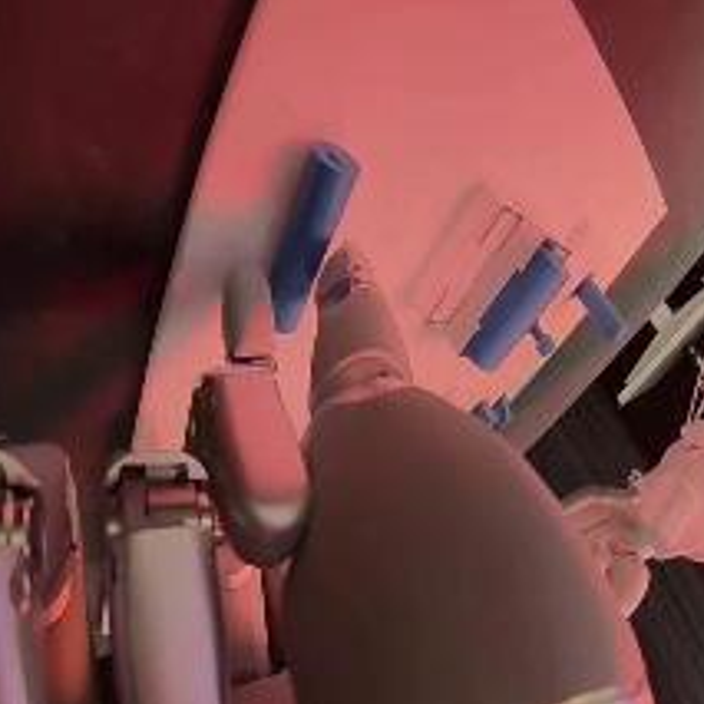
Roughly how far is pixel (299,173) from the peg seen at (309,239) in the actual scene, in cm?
1.5
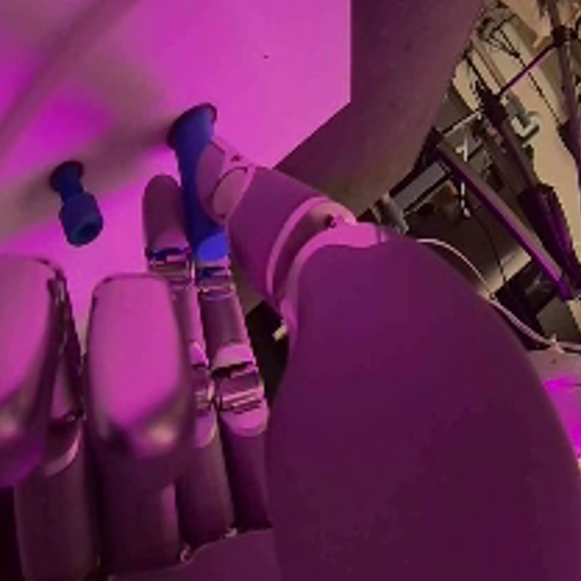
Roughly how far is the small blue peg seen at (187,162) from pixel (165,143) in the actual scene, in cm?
2.1
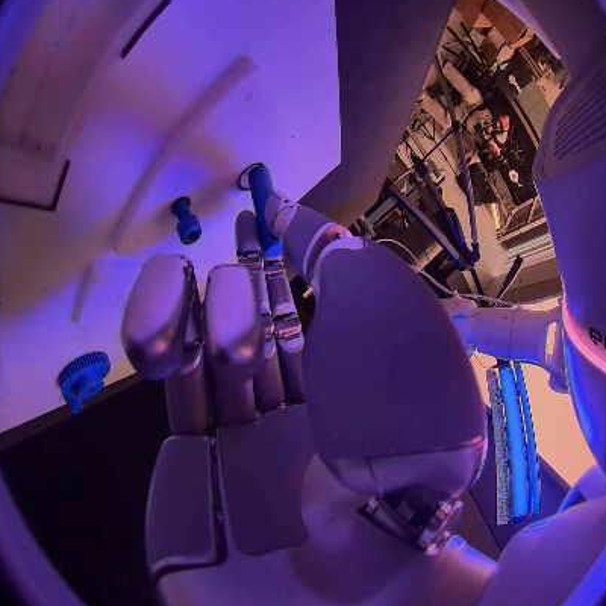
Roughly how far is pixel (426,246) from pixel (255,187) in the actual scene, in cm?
151.8
